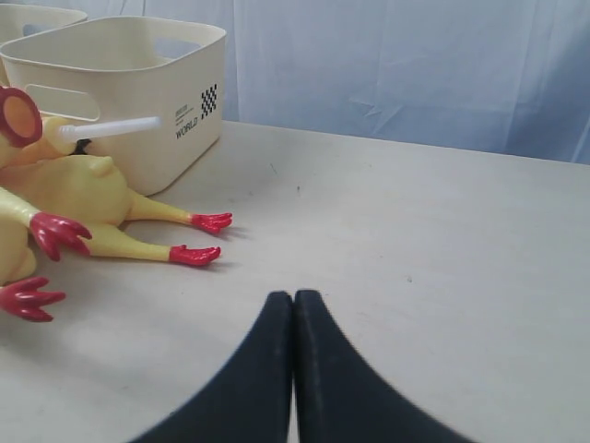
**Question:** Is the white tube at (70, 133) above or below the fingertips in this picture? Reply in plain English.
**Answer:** In the picture, the white tube at (70, 133) is above the fingertips.

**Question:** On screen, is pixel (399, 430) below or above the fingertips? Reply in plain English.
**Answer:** In the picture, pixel (399, 430) is below the fingertips.

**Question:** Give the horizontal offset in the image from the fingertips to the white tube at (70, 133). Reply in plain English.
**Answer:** Maybe 20.2 centimetres left.

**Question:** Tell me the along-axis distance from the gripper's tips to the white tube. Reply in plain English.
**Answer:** It's 32.1 centimetres.

